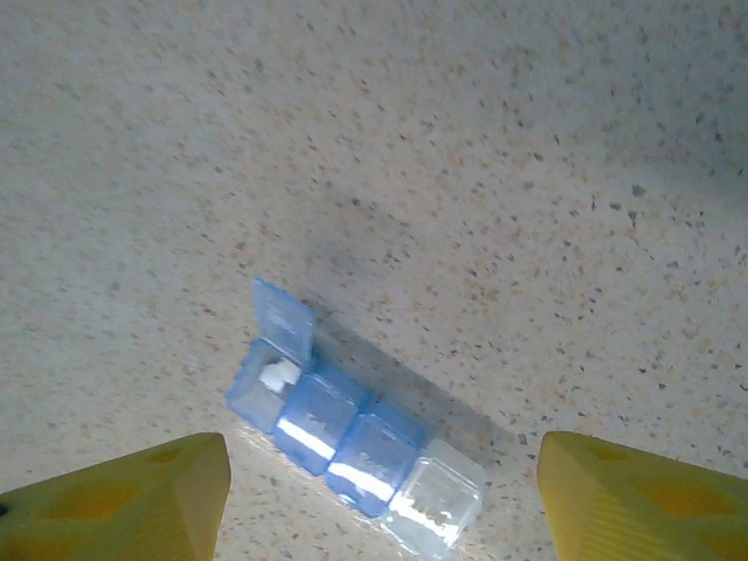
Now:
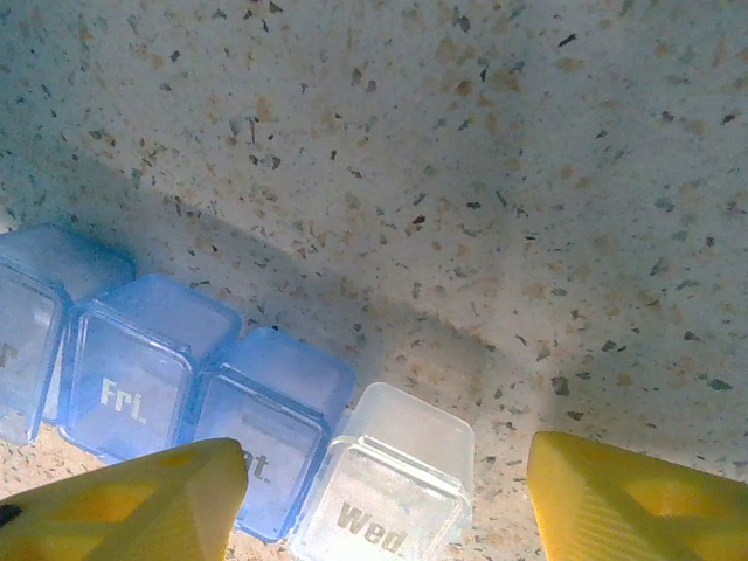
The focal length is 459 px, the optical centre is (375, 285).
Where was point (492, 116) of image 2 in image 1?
[486, 309]
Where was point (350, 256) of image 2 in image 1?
[420, 366]
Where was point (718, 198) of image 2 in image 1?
[582, 349]
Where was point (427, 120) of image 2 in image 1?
[458, 309]
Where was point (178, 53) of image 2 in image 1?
[351, 272]
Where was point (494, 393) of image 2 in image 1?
[490, 442]
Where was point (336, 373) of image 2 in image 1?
[409, 425]
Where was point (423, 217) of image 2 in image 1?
[455, 350]
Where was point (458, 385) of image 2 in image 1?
[471, 437]
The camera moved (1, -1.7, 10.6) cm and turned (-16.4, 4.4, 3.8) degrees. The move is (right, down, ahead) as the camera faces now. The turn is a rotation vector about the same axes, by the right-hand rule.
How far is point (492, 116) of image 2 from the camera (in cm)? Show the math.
In image 1: (486, 309)
Lens distortion: small
Without the rotation = (486, 309) rotated by (16.4, -4.4, -3.8) degrees = (449, 170)
Parallax in y = 170 − 116 = 54 px
Pixels from centre = 170 − 285 = -115 px
Depth = (focal length × move down − pixels from centre × move ahead) / parallax = (459 × (-1.7) − (-115) × 10.6) / 54 = (-780.3 − (-1219)) / 54 = 438.7 / 54 = 8.1 cm
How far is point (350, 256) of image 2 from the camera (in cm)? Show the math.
In image 1: (420, 366)
Lens distortion: small
Without the rotation = (420, 366) rotated by (16.4, -4.4, -3.8) degrees = (385, 232)
Parallax in x = 385 − 350 = 35 px
Pixels from centre = 385 − 375 = 10 px
Depth = (focal length × move right − pixels from centre × move ahead) / parallax = (459 × 1 − 10 × 10.6) / 35 = (459 − 106) / 35 = 353 / 35 = 10.1 cm
